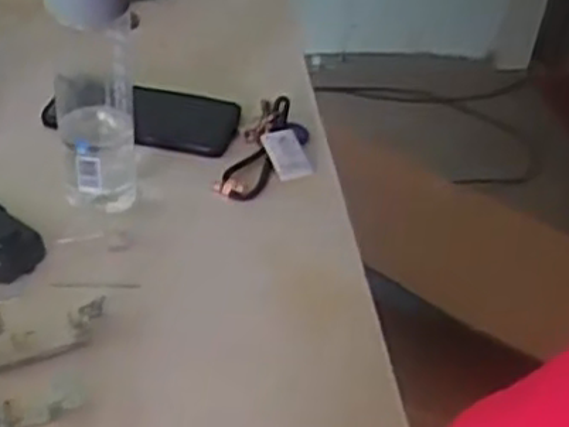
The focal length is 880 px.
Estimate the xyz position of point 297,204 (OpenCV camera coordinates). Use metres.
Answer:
(0.011, -0.007, 0.718)

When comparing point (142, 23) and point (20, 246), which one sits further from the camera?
point (142, 23)

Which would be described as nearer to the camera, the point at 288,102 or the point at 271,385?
the point at 271,385

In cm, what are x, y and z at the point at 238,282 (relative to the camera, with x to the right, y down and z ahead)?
(-3.4, 5.1, 65.0)

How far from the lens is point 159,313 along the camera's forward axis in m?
0.627

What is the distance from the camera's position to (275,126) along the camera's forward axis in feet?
2.578

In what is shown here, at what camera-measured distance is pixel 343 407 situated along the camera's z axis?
578 mm

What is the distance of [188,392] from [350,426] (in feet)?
0.350

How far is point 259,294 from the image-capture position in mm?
644

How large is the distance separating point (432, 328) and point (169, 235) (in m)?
0.485

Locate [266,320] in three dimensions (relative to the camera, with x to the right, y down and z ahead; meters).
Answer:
(-0.013, 0.076, 0.629)

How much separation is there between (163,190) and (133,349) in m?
0.174

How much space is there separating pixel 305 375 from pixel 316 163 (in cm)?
23.2

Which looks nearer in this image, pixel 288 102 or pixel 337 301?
pixel 337 301

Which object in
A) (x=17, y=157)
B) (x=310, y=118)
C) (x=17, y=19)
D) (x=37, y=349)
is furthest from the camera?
(x=17, y=19)

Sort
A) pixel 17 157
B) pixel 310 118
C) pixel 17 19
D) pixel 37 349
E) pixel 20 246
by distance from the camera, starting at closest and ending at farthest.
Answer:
pixel 37 349, pixel 20 246, pixel 17 157, pixel 310 118, pixel 17 19

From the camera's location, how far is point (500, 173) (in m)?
2.268

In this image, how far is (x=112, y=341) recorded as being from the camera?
1.938 feet

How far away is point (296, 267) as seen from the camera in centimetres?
66.5

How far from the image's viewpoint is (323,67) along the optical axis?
2.589 metres

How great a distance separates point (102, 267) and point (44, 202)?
0.329ft

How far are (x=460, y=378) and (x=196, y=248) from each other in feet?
1.599

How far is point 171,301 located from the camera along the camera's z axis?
2.084 feet
